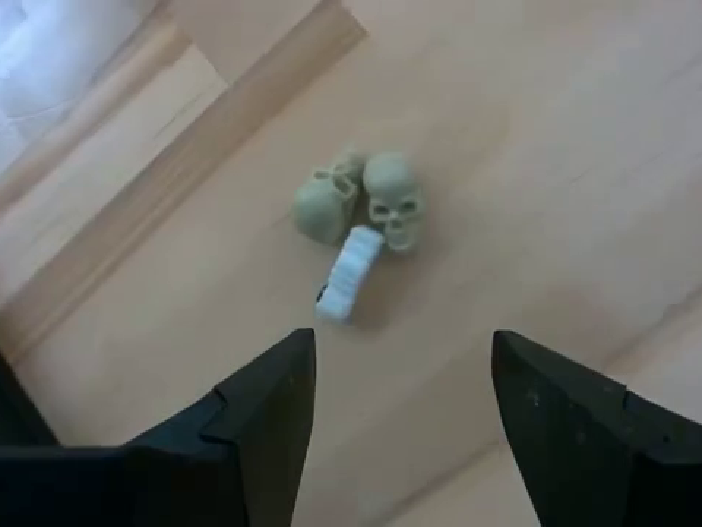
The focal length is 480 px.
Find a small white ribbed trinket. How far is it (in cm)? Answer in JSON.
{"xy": [351, 274], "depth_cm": 16.3}
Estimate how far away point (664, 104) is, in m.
0.157
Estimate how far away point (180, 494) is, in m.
0.043
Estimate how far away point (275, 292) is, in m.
0.181
